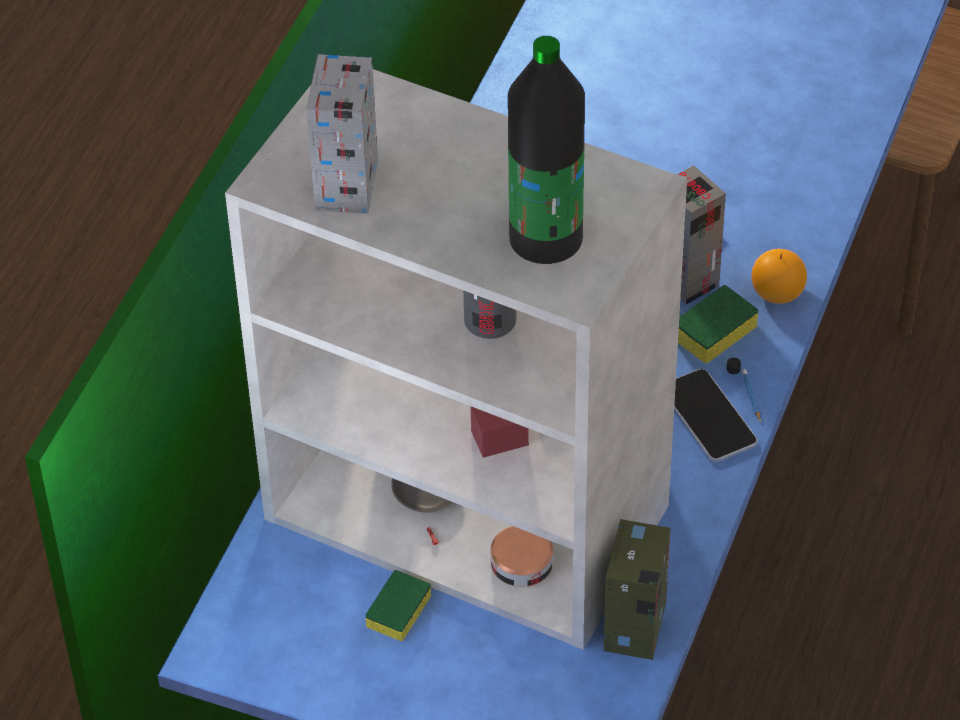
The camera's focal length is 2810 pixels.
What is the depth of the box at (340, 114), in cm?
346.3
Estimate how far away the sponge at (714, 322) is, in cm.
416.1
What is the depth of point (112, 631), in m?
3.846
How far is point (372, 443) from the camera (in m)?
3.698
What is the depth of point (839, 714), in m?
4.761
